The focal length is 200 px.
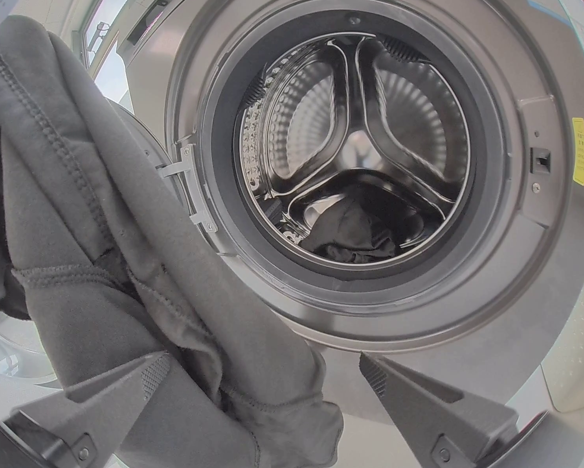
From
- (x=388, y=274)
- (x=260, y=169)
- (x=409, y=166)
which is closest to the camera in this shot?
(x=388, y=274)

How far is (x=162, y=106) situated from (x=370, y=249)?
385mm

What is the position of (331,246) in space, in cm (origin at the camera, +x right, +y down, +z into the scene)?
(7.0, 2.1, 35.7)

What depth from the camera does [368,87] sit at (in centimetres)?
36.9

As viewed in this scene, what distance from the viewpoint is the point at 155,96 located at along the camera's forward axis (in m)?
0.228

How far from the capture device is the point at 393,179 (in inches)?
16.42

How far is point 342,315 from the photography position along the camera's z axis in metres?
0.243

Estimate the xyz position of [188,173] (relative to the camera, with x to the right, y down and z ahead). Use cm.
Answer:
(-14.5, -8.9, 26.2)

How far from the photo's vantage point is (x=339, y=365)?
273mm

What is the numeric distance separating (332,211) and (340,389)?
12.67 inches

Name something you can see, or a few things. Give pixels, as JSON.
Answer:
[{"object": "cloth", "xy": [140, 287]}]

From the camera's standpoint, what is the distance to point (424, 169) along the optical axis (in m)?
0.387

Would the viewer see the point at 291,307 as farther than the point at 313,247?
No

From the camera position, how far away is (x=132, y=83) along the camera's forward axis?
23.4 centimetres

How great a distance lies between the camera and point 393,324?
8.51 inches

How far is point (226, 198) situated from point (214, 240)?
0.078 metres

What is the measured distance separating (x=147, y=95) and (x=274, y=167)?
0.357 metres

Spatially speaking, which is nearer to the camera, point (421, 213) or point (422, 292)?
point (422, 292)
